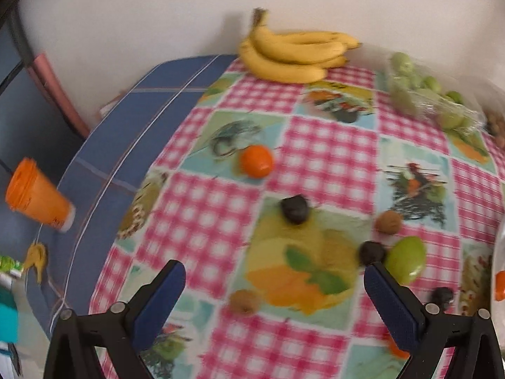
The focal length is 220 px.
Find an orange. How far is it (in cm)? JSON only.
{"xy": [256, 159], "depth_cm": 22.7}
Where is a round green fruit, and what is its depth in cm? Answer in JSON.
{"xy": [406, 259], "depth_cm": 15.8}
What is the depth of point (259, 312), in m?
0.18
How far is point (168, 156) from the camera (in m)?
0.28
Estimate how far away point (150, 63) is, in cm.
49.1
